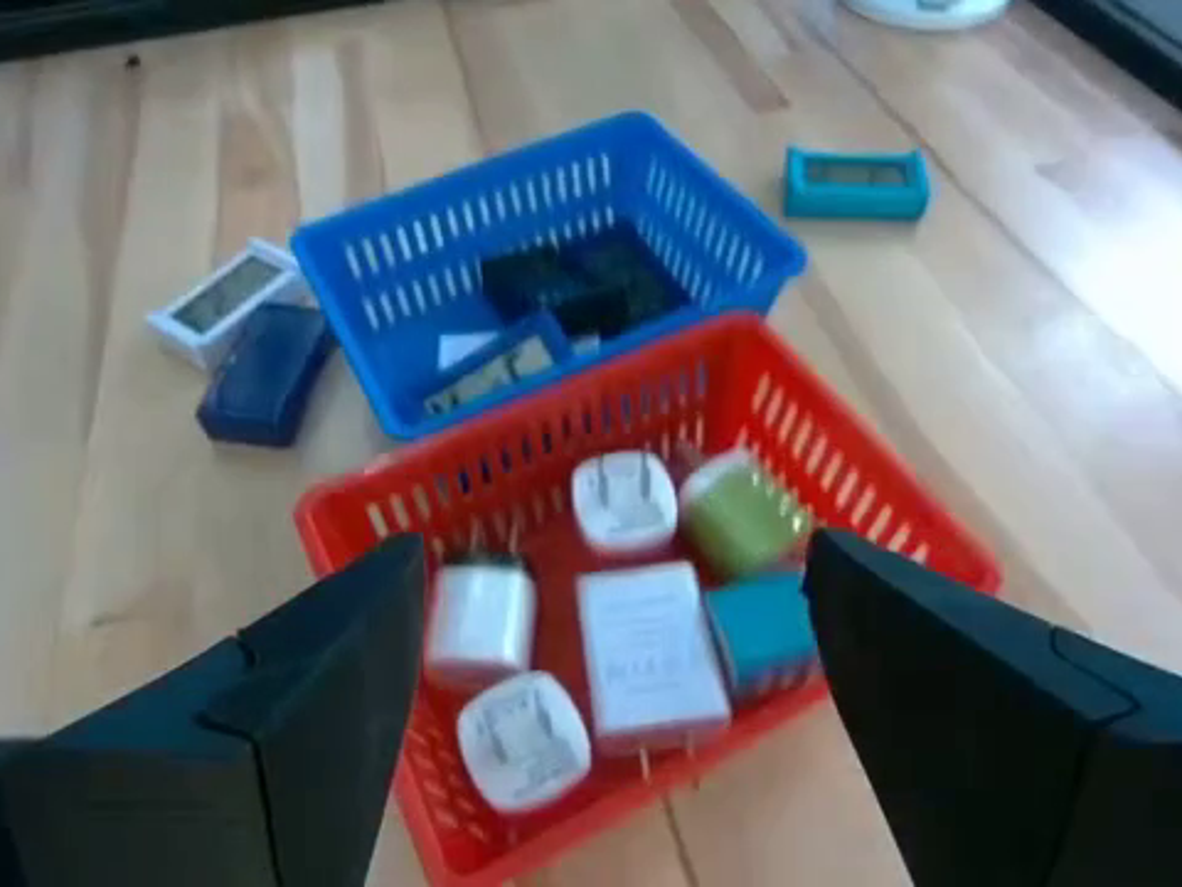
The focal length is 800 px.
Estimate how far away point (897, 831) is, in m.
0.085
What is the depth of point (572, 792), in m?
0.215
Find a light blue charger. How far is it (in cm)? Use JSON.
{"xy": [843, 186], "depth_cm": 36.4}
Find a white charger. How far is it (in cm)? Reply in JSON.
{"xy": [624, 491], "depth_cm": 24.1}
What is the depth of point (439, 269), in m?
0.329
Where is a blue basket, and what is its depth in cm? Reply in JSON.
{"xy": [390, 255], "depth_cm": 31.5}
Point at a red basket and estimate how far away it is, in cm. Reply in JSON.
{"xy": [717, 390], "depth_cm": 26.9}
